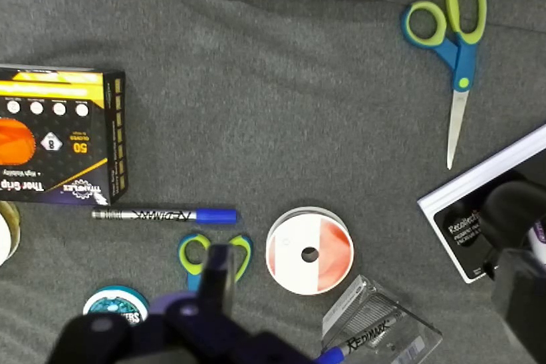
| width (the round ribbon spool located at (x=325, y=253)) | 10.1 centimetres |
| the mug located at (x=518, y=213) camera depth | 48.6 centimetres |
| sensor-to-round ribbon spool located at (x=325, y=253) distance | 56.2 centimetres |
